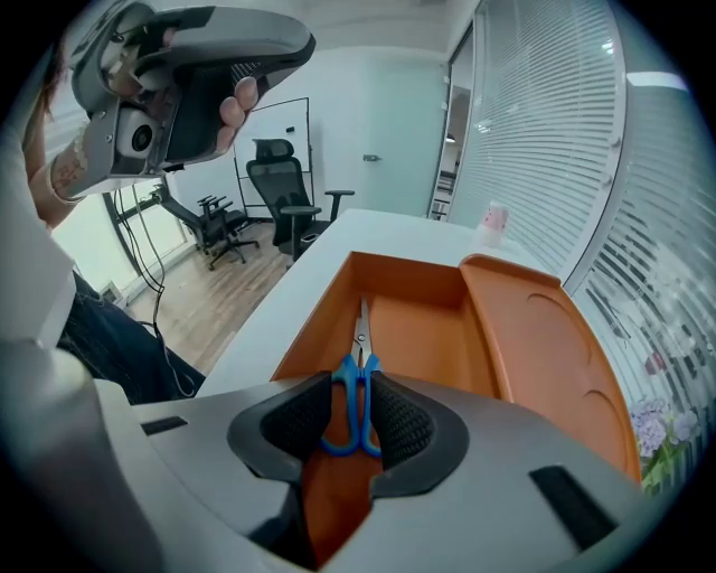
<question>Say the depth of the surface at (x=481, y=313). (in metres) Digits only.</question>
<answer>0.107</answer>
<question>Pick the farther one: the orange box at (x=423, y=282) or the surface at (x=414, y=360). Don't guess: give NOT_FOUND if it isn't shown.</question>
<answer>orange box at (x=423, y=282)</answer>
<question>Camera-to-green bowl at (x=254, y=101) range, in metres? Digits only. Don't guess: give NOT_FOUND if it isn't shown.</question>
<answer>NOT_FOUND</answer>
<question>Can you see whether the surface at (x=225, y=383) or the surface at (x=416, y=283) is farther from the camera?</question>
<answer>surface at (x=416, y=283)</answer>
